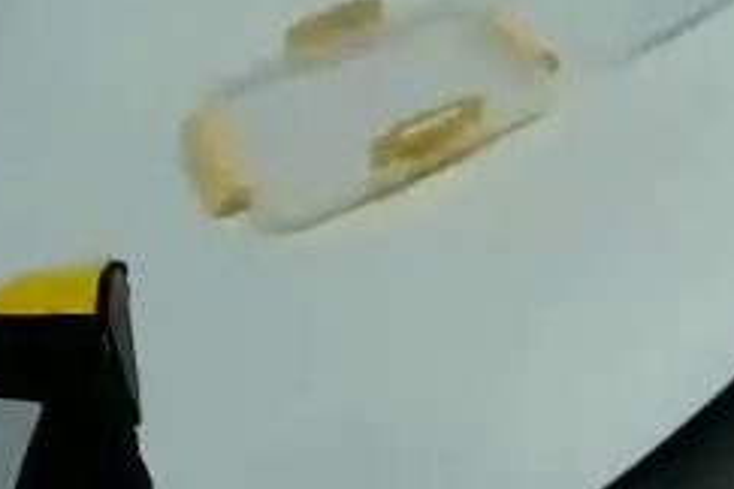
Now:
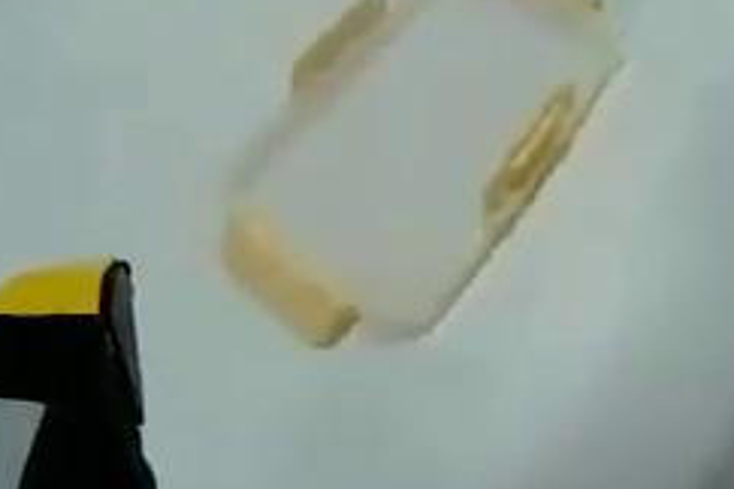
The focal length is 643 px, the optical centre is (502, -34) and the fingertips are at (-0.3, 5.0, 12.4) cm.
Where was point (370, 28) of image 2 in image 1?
[358, 26]
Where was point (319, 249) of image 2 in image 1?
[245, 153]
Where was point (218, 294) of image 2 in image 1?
[164, 158]
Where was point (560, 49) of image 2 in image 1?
[500, 85]
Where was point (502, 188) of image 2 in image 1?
[391, 152]
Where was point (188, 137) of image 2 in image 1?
[196, 57]
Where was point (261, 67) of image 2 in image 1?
[269, 28]
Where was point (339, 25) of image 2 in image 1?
[333, 11]
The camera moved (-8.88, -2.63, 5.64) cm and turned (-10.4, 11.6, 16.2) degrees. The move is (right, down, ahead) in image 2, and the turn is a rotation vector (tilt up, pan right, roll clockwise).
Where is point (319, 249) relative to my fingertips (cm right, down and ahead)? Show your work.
In image 1: (245, 153)
Lens distortion: significant, but it mostly cancels in the depth
Corrected for the turn = (245, 153) rotated by (10.4, -11.6, -16.2) degrees = (149, 130)
Disparity in x = 149 - 319 = -170 px
Pixels from centre = 149 - 502 = -353 px
Depth = (focal length × move right - pixels from centre × move ahead) / disparity = (643 × (-8.88) - (-353) × 5.64) / (-170) = (-5709.84 - (-1990.92)) / (-170) = -3718.92 / (-170) = 21.9 cm
Right of the camera ≈ -6.9 cm
Down from the camera ≈ 10.7 cm
From the fingertips = (right, down, depth) - fingertips = (-6.9, 10.7, 21.9) - (-0.3, 5.0, 12.4) = (-6.6, 5.7, 9.5) cm
Between the fingers? no
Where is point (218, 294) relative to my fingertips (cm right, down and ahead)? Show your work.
In image 1: (164, 158)
Lens distortion: significant, but it mostly cancels in the depth
Corrected for the turn = (164, 158) rotated by (10.4, -11.6, -16.2) degrees = (62, 164)
Disparity in x = 62 - 218 = -156 px
Pixels from centre = 62 - 502 = -440 px
Depth = (focal length × move right - pixels from centre × move ahead) / disparity = (643 × (-8.88) - (-440) × 5.64) / (-156) = (-5709.84 - (-2481.6)) / (-156) = -3228.24 / (-156) = 20.7 cm
Right of the camera ≈ -10.9 cm
Down from the camera ≈ 12.6 cm
From the fingertips = (right, down, depth) - fingertips = (-10.9, 12.6, 20.7) - (-0.3, 5.0, 12.4) = (-10.6, 7.6, 8.3) cm
Between the fingers? no
